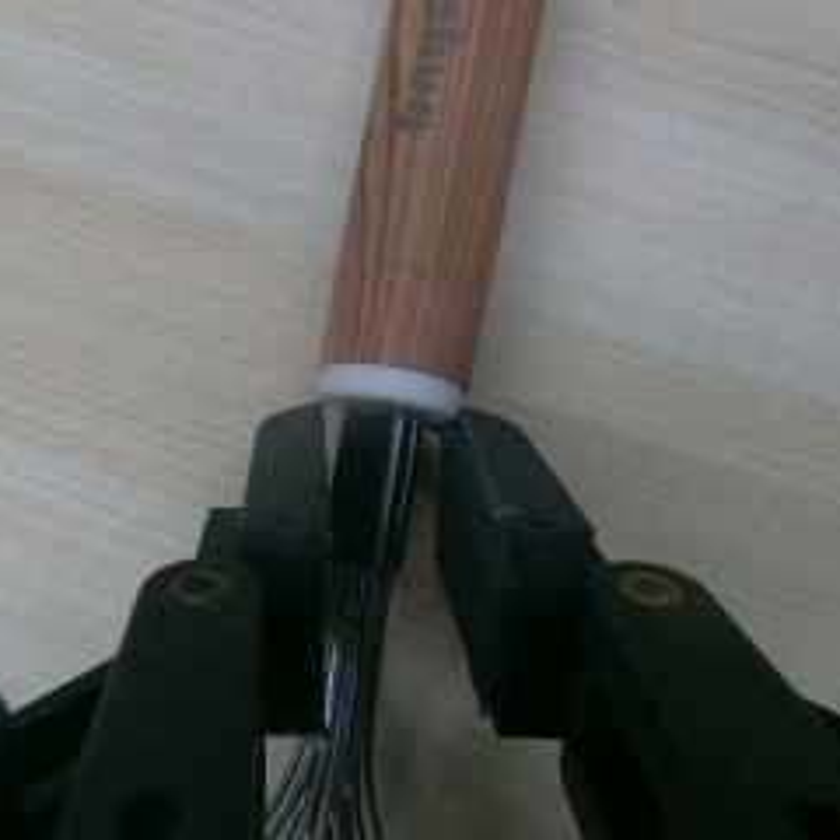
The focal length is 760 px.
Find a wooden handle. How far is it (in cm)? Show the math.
Location: (418, 250)
Endpoints: (357, 167), (505, 195)
Span in the image = sqrt((505 - 357)**2 + (195 - 167)**2) = 151 px
Real span ~ 1.7 cm
Distance = focal length * real span / span in the image = 760 * 1.7 / 151 = 8.6 cm
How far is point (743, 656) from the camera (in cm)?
6.1
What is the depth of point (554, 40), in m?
0.117
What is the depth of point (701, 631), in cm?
6.4
